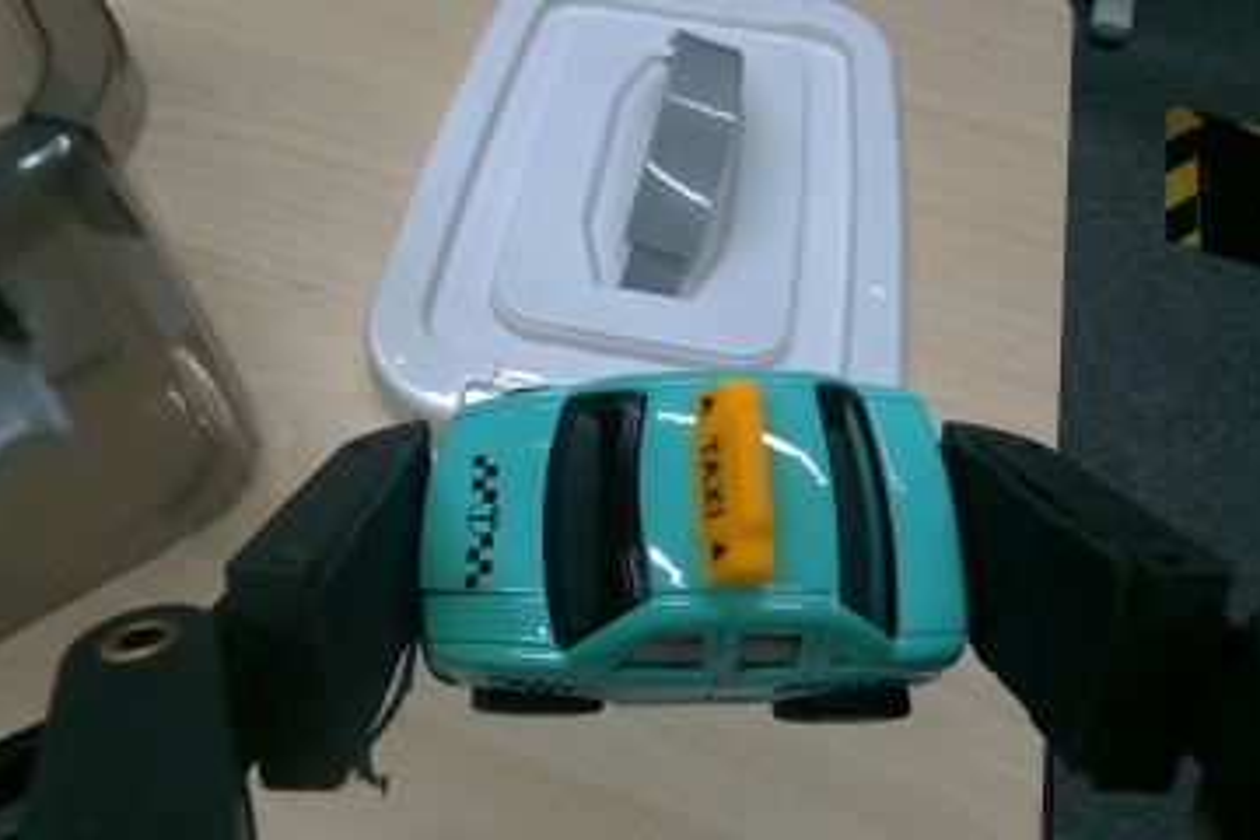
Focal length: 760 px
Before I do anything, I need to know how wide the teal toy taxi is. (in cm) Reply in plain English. The estimated width of the teal toy taxi is 3.6 centimeters.
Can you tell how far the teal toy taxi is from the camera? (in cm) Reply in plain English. Relative to the camera, the teal toy taxi sits at a depth of 7.7 centimeters.
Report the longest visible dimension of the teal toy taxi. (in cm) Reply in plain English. The physical length of the teal toy taxi comes to roughly 5.9 centimeters.
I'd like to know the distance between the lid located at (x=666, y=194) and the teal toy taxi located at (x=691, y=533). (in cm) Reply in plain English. From the lid to the teal toy taxi it is 18.2 centimeters.
